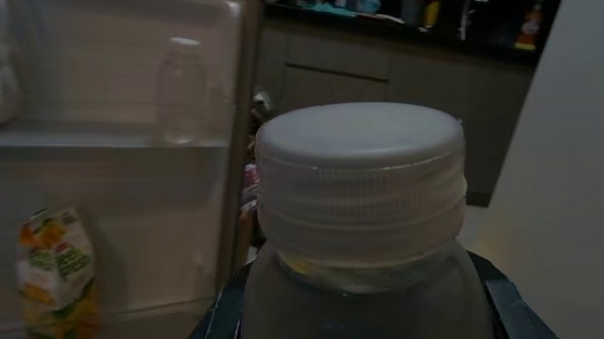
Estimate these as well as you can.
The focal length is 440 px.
Operator: Which is nearer to bumping into the bottom border of the picture: the juice pack at 55,263 or the cap at 364,185?
Robot: the juice pack
Operator: If a strip of tape covers one side edge of the picture far enough to hide the cap at 364,185 but not the juice pack at 55,263, which edge is it on: right or left?
Robot: right
Operator: Trimming the image upward from its lower edge, which of the cap at 364,185 or the juice pack at 55,263 is the last to be trimmed off?
Robot: the cap
Operator: Reading the picture like a line of English text, which of the cap at 364,185 or the juice pack at 55,263 would you reach last?
Robot: the cap
Operator: For a time-of-flight sensor at the lens, would the cap at 364,185 or the juice pack at 55,263 return its echo later? Answer the juice pack at 55,263 or the cap at 364,185.
Robot: the juice pack
